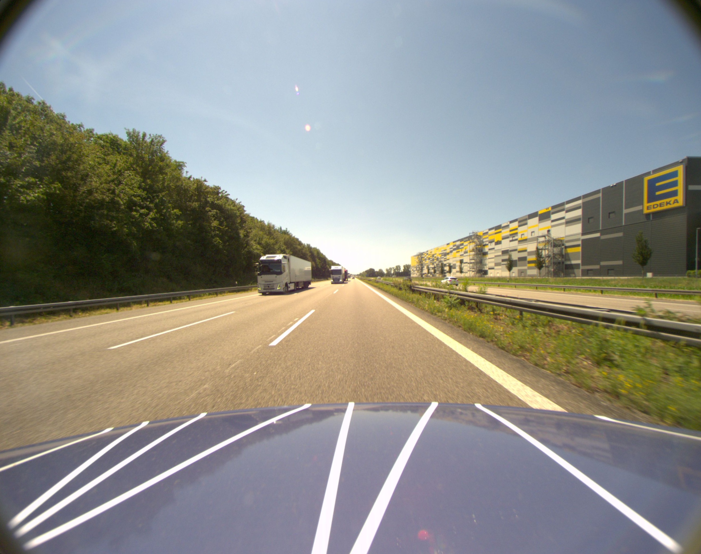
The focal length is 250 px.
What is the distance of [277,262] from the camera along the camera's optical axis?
23.4 metres

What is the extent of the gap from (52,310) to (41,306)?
340 cm

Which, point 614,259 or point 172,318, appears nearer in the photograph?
point 172,318

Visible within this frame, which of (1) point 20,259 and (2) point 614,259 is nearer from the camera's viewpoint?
(1) point 20,259

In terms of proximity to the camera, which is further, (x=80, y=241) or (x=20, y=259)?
(x=80, y=241)

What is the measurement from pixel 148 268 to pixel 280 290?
11.2 metres

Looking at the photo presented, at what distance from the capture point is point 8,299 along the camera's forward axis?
11693 mm

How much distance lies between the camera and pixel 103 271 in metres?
16.7

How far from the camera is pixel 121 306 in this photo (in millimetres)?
15723

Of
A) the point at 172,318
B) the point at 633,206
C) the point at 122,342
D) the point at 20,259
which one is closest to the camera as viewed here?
the point at 122,342

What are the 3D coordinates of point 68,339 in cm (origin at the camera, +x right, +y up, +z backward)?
(-862, -180, -748)

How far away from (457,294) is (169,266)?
25906 mm

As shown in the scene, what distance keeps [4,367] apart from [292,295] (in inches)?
691

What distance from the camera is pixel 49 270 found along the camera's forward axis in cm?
1443

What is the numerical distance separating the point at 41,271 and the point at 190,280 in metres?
12.6

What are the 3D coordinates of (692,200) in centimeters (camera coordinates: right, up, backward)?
(7860, 1838, -5682)

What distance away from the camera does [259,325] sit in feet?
28.8

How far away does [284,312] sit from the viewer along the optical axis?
37.9ft

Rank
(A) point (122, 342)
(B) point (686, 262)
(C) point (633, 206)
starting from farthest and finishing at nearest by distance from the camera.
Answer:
1. (C) point (633, 206)
2. (B) point (686, 262)
3. (A) point (122, 342)

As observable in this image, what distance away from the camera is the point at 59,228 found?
15196 mm

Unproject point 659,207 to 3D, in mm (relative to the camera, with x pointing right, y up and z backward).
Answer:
(77347, 18198, -61958)

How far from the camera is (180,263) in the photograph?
25001mm

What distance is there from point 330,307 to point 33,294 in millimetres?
15071
